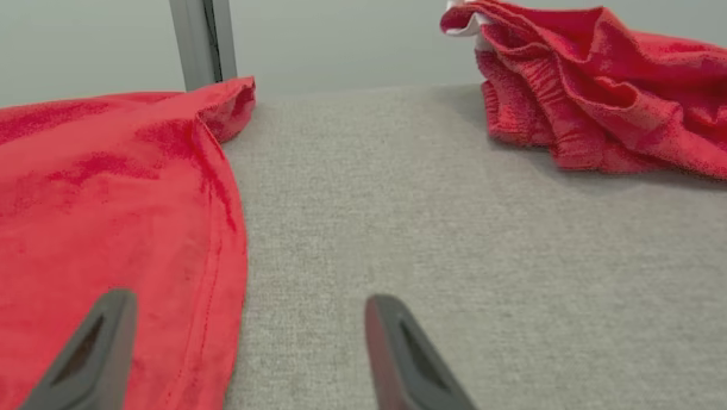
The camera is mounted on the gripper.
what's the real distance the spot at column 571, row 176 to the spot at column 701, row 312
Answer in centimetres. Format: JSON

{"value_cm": 9.1}

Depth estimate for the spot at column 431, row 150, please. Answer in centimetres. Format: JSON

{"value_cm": 31.0}

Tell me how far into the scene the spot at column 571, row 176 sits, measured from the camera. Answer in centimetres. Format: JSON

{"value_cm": 28.7}

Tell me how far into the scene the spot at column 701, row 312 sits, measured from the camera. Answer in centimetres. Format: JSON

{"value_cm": 21.3}

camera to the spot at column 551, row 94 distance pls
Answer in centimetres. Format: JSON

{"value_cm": 28.4}

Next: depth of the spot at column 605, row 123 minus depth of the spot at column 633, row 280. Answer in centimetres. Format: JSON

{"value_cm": 4.6}

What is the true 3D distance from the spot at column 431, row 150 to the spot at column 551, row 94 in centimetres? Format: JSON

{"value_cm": 5.9}

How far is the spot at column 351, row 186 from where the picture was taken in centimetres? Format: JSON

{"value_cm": 27.8}

